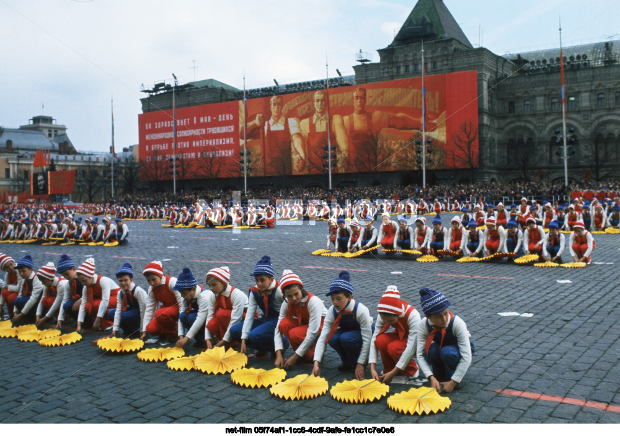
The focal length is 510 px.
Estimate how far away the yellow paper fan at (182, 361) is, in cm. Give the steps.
Edges: (166, 362), (196, 357)
True size ≈ 36.7 cm
Size in the image = sqrt((196 - 166)^2 + (362 - 357)^2) = 30 px
Distance from the camera = focal length * true size / size in the image = 510 * 36.7 / 30 = 623.9 cm
